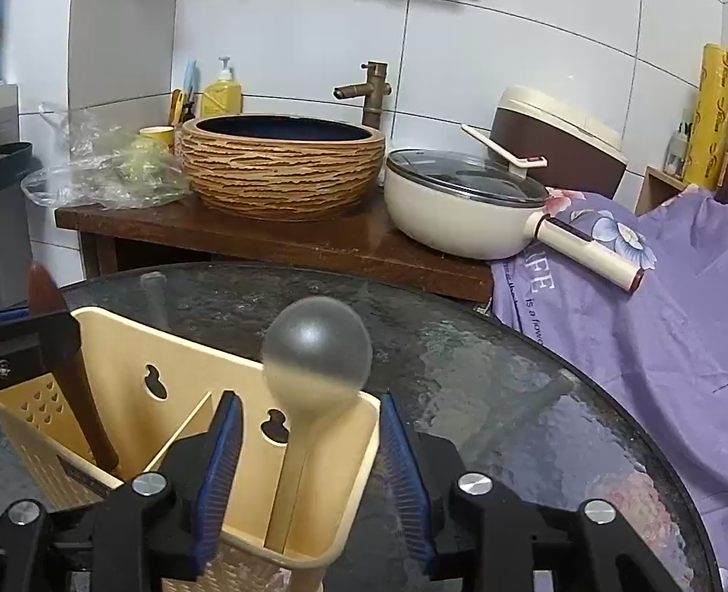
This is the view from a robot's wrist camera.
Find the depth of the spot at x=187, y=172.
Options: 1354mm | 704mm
704mm
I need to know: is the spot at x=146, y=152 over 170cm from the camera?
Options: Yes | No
No
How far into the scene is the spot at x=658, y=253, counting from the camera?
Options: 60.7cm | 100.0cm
60.7cm
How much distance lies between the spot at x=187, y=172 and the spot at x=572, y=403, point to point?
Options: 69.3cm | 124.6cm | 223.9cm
69.3cm
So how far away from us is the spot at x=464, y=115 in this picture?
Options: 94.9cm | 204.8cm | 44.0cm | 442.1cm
94.9cm
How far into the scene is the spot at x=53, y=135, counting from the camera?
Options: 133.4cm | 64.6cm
64.6cm
